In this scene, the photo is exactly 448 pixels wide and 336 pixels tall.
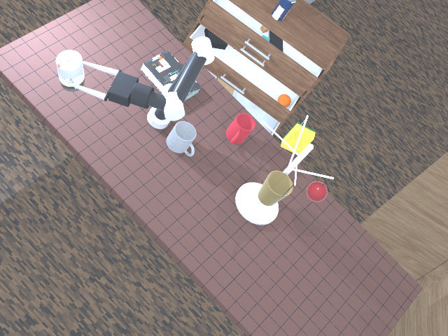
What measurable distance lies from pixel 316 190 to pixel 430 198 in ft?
2.334

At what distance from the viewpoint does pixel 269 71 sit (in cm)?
377.8

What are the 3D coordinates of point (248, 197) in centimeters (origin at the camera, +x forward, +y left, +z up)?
(263.7, -8.3, -9.7)

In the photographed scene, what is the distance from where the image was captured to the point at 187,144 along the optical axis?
259.1 cm

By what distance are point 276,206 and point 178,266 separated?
938 millimetres

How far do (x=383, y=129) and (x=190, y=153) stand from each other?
6.907 ft

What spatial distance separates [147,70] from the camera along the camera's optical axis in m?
2.721

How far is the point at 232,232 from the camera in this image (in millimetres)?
2554

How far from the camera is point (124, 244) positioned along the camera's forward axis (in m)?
3.413

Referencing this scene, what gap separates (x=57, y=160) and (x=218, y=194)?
3.741 ft

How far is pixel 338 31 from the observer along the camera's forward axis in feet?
12.479

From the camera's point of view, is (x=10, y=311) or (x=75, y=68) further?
(x=10, y=311)

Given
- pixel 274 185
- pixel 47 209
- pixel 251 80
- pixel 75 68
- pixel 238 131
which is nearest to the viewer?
pixel 75 68

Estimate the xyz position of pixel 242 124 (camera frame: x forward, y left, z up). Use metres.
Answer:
(2.765, -0.065, 0.151)

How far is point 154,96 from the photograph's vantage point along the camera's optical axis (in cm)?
227.5

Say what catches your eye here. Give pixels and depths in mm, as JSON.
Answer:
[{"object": "ball", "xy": [316, 191], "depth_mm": 2487}, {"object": "cup", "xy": [275, 188], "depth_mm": 2507}]

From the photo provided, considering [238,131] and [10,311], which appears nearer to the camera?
[238,131]

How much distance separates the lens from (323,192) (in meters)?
2.493
